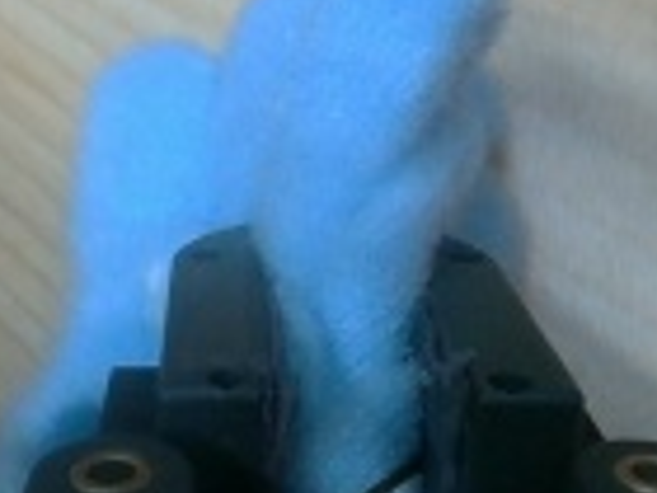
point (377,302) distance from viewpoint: 8.1 cm
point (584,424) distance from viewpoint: 7.4 cm
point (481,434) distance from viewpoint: 7.1 cm
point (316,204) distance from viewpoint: 8.0 cm
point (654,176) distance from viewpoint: 12.6 cm
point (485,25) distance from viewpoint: 7.7 cm
